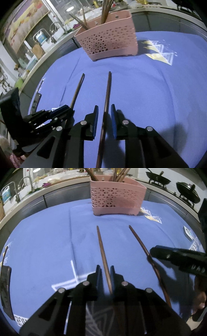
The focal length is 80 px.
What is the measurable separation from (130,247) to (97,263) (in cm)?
7.6

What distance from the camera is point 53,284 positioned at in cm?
10.6

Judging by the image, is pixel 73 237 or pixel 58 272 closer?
pixel 58 272

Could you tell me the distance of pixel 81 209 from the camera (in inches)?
9.54

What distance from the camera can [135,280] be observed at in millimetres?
122

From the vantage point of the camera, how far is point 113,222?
203mm

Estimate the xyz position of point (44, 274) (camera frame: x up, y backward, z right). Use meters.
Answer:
(-0.045, -0.113, -0.112)

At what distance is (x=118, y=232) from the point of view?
0.183 m

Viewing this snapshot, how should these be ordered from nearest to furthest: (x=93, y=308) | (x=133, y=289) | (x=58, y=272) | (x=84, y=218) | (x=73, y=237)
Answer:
(x=133, y=289) < (x=93, y=308) < (x=58, y=272) < (x=73, y=237) < (x=84, y=218)

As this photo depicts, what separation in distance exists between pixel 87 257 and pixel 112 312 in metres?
0.100

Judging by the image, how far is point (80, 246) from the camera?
0.503 feet

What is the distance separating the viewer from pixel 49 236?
166mm

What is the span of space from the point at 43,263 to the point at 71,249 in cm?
6.9

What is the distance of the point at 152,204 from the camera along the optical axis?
1.207ft

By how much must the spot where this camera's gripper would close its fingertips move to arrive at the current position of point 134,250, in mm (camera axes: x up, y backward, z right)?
(33, -25, 60)

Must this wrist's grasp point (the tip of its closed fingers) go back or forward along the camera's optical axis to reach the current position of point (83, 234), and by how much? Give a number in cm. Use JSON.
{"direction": "forward", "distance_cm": 4.2}

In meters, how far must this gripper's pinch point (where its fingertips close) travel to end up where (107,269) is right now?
0.006

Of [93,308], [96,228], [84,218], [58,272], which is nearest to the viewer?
[93,308]

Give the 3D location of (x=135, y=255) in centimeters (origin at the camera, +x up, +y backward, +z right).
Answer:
(-1.1, -14.9, 6.0)

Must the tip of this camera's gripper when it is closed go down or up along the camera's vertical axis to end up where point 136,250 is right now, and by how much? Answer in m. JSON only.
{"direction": "up", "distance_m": 0.035}

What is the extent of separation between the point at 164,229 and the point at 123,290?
10.18 inches

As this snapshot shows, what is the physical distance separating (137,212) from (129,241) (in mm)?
136

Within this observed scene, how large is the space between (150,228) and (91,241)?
0.564ft

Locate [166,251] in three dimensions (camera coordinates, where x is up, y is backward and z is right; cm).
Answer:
(-0.1, -9.6, 9.5)

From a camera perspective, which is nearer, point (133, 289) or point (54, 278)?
point (133, 289)

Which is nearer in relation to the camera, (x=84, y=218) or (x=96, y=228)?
(x=96, y=228)

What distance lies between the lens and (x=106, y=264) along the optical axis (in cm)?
13.4
